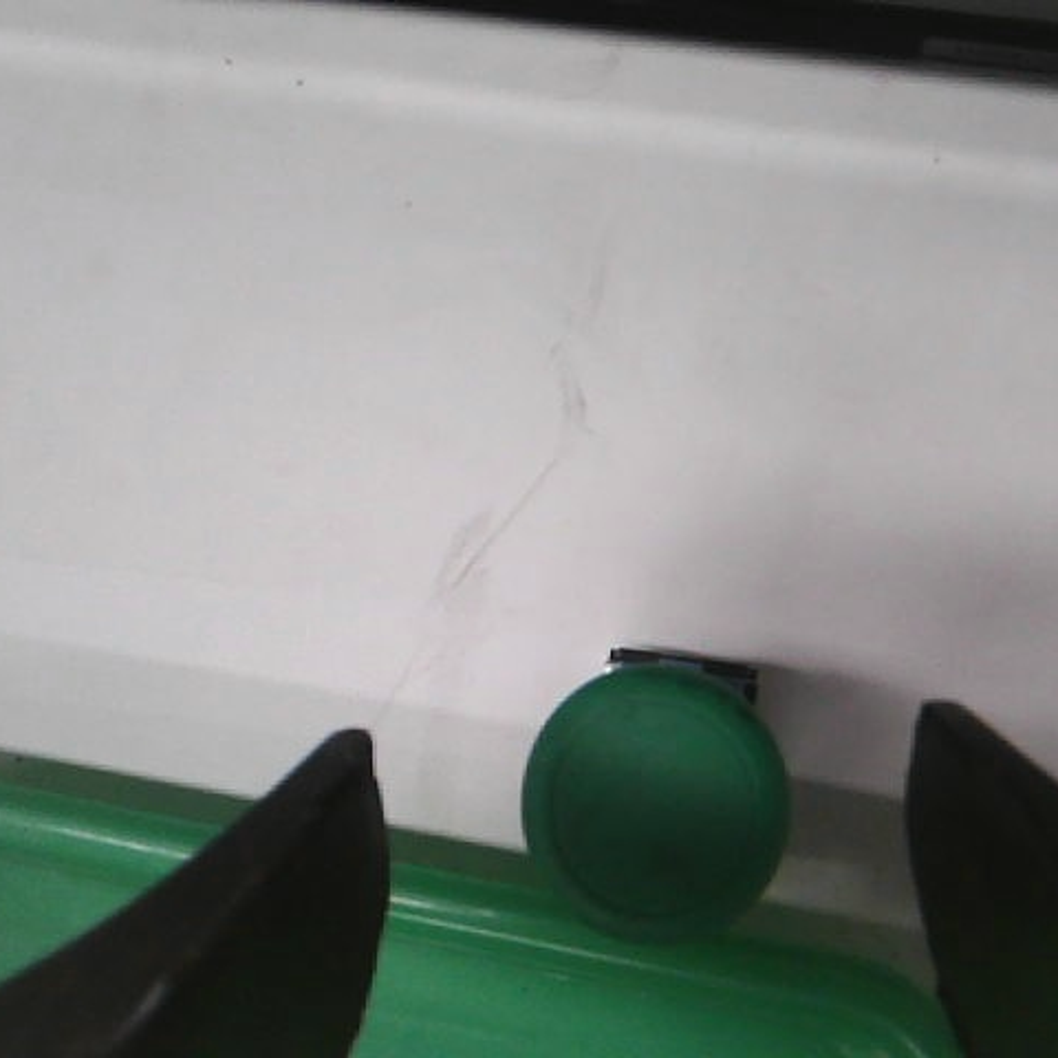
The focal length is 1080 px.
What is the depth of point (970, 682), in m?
0.228
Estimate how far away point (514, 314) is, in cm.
24.4
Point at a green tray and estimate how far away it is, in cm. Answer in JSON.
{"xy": [488, 968], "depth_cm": 22.5}
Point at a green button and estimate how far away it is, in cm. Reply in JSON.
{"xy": [653, 781], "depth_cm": 15.5}
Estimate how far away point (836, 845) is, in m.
0.225
